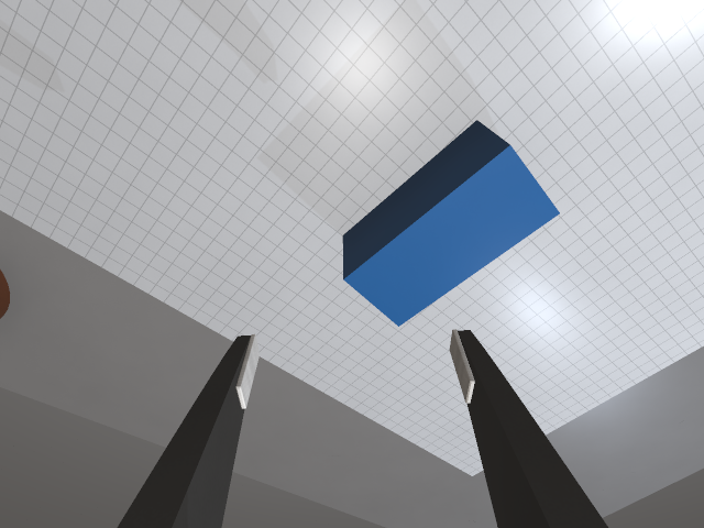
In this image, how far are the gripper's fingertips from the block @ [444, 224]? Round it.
Distance is 7 centimetres.
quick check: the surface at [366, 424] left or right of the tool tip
The answer is right.
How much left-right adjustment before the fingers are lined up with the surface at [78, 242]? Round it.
Estimate: 17 centimetres left.
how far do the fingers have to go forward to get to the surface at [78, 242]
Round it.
9 centimetres forward.
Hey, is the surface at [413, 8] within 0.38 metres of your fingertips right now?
yep
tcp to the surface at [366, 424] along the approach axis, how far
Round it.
Approximately 9 centimetres.
